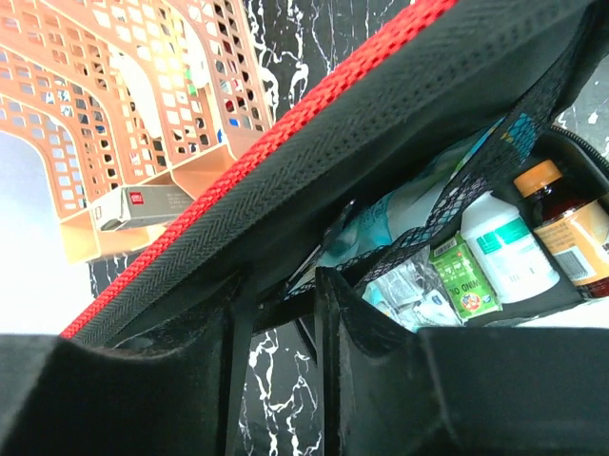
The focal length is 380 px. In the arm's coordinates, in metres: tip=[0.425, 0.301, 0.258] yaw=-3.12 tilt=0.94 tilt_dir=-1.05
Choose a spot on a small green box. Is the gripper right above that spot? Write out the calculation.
Small green box: pixel (472, 294)
Spot straight below the gripper: (284, 273)
Error right in the picture ≈ 0.043 m
Error up in the picture ≈ -0.049 m
Picture right, in the arm's axes = (cos(yaw), sin(yaw)) = (cos(-3.12), sin(-3.12)) = (-1.000, -0.022)
Picture up, in the arm's axes = (-sin(yaw), cos(yaw)) = (0.022, -1.000)
Move = error right × picture right + error up × picture up = 0.043 × (-1.000, -0.022) + (-0.049) × (0.022, -1.000) = (-0.044, 0.048) m
Goal = tip + move = (0.425, 0.301) + (-0.044, 0.048) = (0.381, 0.349) m
Distance to move = √((-0.044)² + 0.048²) = 0.065 m
Lined up (within 0.02 m)? 0.065 ≥ 0.02, so no
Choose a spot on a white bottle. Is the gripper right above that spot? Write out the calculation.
White bottle: pixel (508, 254)
Spot straight below the gripper: (284, 273)
Error right in the picture ≈ 0.068 m
Error up in the picture ≈ -0.010 m (measured in the arm's xy plane; from this camera angle, the point appears above the landing spot)
Picture right, in the arm's axes = (cos(yaw), sin(yaw)) = (cos(-3.12), sin(-3.12)) = (-1.000, -0.022)
Picture up, in the arm's axes = (-sin(yaw), cos(yaw)) = (0.022, -1.000)
Move = error right × picture right + error up × picture up = 0.068 × (-1.000, -0.022) + (-0.010) × (0.022, -1.000) = (-0.068, 0.009) m
Goal = tip + move = (0.425, 0.301) + (-0.068, 0.009) = (0.357, 0.310) m
Distance to move = √((-0.068)² + 0.009²) = 0.069 m
Lined up (within 0.02 m)? 0.069 ≥ 0.02, so no
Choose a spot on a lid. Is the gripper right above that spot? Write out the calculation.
Lid: pixel (542, 175)
Spot straight below the gripper: (284, 273)
Error right in the picture ≈ 0.087 m
Error up in the picture ≈ 0.047 m
Picture right, in the arm's axes = (cos(yaw), sin(yaw)) = (cos(-3.12), sin(-3.12)) = (-1.000, -0.022)
Picture up, in the arm's axes = (-sin(yaw), cos(yaw)) = (0.022, -1.000)
Move = error right × picture right + error up × picture up = 0.087 × (-1.000, -0.022) + 0.047 × (0.022, -1.000) = (-0.086, -0.049) m
Goal = tip + move = (0.425, 0.301) + (-0.086, -0.049) = (0.339, 0.252) m
Distance to move = √((-0.086)² + (-0.049)²) = 0.099 m
Lined up (within 0.02 m)? 0.099 ≥ 0.02, so no
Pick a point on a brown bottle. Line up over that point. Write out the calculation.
Brown bottle: pixel (572, 223)
Spot straight below the gripper: (284, 273)
Error right in the picture ≈ 0.106 m
Error up in the picture ≈ 0.014 m
Picture right, in the arm's axes = (cos(yaw), sin(yaw)) = (cos(-3.12), sin(-3.12)) = (-1.000, -0.022)
Picture up, in the arm's axes = (-sin(yaw), cos(yaw)) = (0.022, -1.000)
Move = error right × picture right + error up × picture up = 0.106 × (-1.000, -0.022) + 0.014 × (0.022, -1.000) = (-0.106, -0.016) m
Goal = tip + move = (0.425, 0.301) + (-0.106, -0.016) = (0.319, 0.285) m
Distance to move = √((-0.106)² + (-0.016)²) = 0.107 m
Lined up already (within 0.02 m)? 0.107 ≥ 0.02, so no
